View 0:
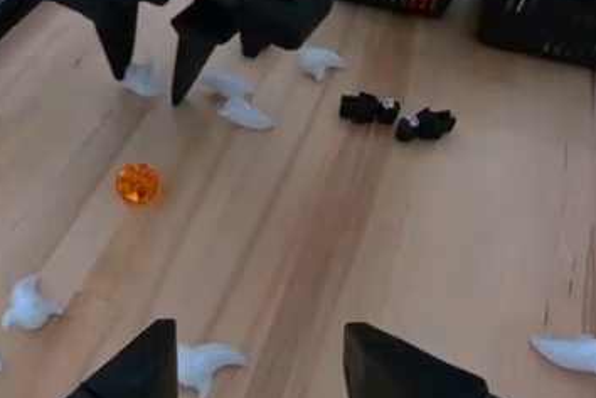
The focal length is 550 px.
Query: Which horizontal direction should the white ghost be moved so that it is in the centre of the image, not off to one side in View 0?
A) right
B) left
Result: B
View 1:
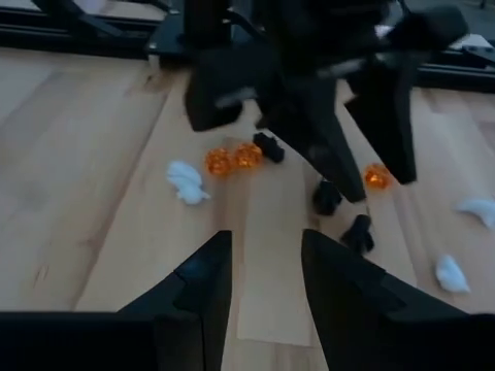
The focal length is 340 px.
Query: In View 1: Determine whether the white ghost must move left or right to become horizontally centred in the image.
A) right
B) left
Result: B
